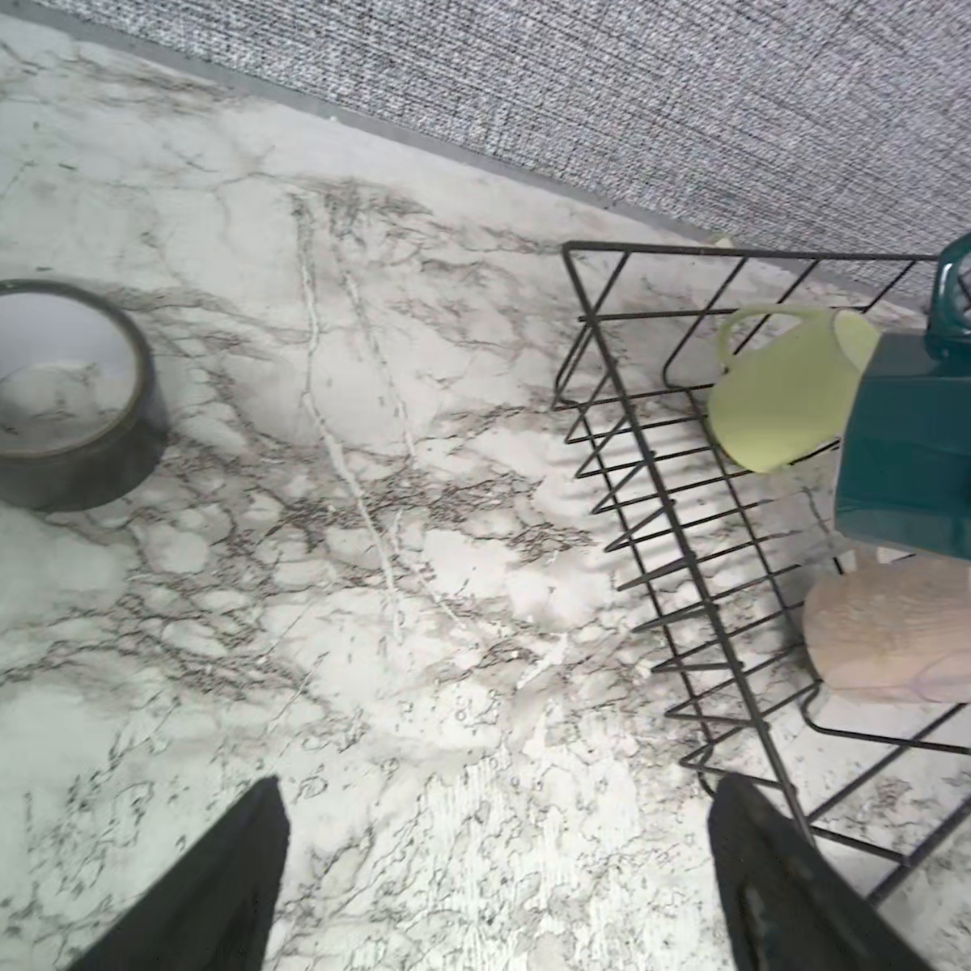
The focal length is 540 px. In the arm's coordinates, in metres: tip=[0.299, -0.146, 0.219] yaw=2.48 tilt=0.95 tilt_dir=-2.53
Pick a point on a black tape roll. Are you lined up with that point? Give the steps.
Black tape roll: pixel (31, 395)
Where the gripper would land if it went straight down: (328, 779)
Gap right in the image ~ -0.172 m
Gap up in the image ~ 0.173 m
Image right, in the arm's axes = (cos(yaw), sin(yaw)) = (cos(2.48), sin(2.48)) = (-0.789, 0.614)
Image up, in the arm's axes = (-sin(yaw), cos(yaw)) = (-0.614, -0.789)
Move = gap right * image right + gap up * image up = -0.172 * (-0.789, 0.614) + 0.173 * (-0.614, -0.789) = (0.029, -0.242) m
Target = tip + move = (0.299, -0.146) + (0.029, -0.242) = (0.328, -0.388) m
Distance to move = sqrt(0.029**2 + (-0.242)**2) = 0.244 m
Lined up (within 0.02 m)? 0.244 >= 0.02, so no
